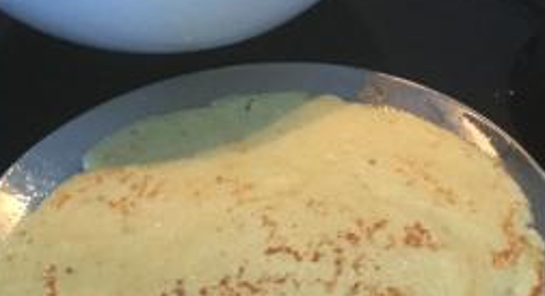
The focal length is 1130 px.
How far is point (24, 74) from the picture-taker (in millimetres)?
827

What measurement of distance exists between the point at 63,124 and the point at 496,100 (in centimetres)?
30

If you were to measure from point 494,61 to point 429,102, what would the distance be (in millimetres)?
90

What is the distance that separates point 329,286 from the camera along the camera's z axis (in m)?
0.65

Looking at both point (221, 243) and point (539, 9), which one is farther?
point (539, 9)

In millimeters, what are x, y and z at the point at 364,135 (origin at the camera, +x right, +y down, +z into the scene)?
(60, -8, 734)

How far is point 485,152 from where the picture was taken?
28.1 inches

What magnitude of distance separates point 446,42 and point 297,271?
25 centimetres

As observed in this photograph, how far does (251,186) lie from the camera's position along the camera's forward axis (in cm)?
71

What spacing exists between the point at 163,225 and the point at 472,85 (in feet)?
0.81

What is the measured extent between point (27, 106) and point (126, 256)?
6.9 inches

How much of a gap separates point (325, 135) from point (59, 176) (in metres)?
0.17

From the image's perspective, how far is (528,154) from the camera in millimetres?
714

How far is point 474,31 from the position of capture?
2.74 ft

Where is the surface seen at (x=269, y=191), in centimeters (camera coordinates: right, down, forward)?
(0, 3, 71)

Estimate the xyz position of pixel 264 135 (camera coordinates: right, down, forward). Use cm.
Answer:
(0, -1, 74)

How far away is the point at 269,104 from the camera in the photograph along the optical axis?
0.76 metres

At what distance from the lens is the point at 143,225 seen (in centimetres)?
69

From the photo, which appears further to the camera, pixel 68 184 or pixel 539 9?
pixel 539 9

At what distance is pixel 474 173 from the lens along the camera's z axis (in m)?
0.70
